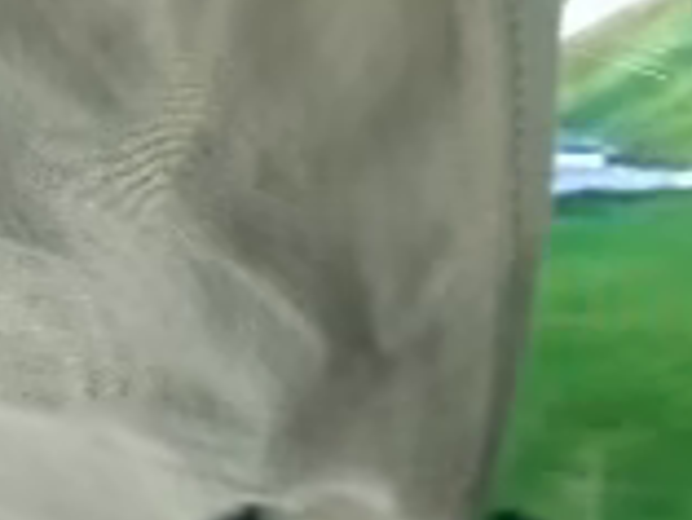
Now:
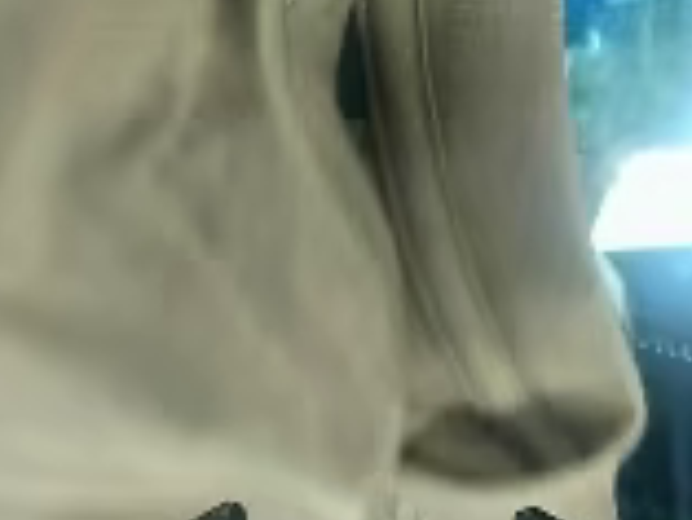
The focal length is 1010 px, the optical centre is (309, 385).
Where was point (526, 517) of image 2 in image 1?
on the gripper
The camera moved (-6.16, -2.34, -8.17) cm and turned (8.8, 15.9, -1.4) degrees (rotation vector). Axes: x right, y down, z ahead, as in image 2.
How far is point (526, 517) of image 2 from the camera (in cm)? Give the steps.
Same point in image 1: it moves with the camera, so can't triangulate
Depth ≈ 15.9 cm
